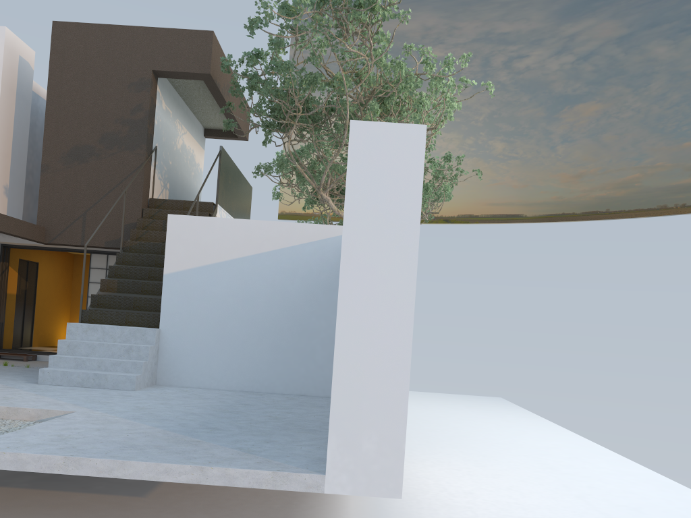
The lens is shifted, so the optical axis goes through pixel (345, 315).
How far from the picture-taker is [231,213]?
38.0ft

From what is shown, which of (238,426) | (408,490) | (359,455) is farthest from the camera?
(408,490)

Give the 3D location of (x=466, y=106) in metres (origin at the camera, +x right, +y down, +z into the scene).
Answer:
(4.22, -7.29, 20.78)

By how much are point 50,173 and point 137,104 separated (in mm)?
1866

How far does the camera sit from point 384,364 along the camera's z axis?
374 cm

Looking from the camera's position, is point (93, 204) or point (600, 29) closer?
point (93, 204)

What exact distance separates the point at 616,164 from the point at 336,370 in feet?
57.2

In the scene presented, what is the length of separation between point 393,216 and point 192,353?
4.78 meters

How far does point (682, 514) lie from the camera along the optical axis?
6.13 meters

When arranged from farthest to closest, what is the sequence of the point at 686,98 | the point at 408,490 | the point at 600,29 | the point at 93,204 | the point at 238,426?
the point at 600,29
the point at 686,98
the point at 93,204
the point at 408,490
the point at 238,426

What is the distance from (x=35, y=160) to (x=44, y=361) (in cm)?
521

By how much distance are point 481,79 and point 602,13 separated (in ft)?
13.4

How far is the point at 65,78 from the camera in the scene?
395 inches

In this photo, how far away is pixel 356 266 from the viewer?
3.75 meters

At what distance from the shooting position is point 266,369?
25.5 ft

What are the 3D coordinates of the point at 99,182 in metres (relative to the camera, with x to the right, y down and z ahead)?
(-4.13, -2.23, 10.01)

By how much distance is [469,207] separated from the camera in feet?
67.6

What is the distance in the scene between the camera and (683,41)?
17.1 metres

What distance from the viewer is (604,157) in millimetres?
18431

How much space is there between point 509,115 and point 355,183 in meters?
18.3

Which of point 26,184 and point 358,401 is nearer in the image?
point 358,401

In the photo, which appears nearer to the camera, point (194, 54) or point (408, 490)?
point (408, 490)

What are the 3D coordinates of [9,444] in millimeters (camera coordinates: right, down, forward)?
(-2242, 859, 3971)
